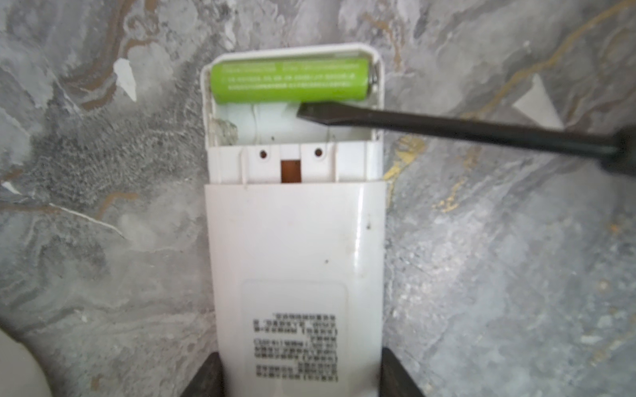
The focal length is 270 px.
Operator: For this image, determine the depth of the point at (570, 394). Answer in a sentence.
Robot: The photo places the point at (570, 394) at a depth of 10 centimetres.
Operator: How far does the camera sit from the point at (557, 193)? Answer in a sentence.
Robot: From where the picture was taken, the point at (557, 193) is about 9 centimetres away.
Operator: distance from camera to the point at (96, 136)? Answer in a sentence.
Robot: As far as I can tell, the point at (96, 136) is 9 centimetres from the camera.
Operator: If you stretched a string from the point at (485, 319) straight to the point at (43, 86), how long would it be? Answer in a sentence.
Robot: The real-world distance between the point at (485, 319) and the point at (43, 86) is approximately 17 centimetres.
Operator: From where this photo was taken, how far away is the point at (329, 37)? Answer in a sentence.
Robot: The point at (329, 37) has a depth from the camera of 9 centimetres.
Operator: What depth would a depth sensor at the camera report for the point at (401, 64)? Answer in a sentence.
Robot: The distance from the camera to the point at (401, 64) is 9 centimetres.
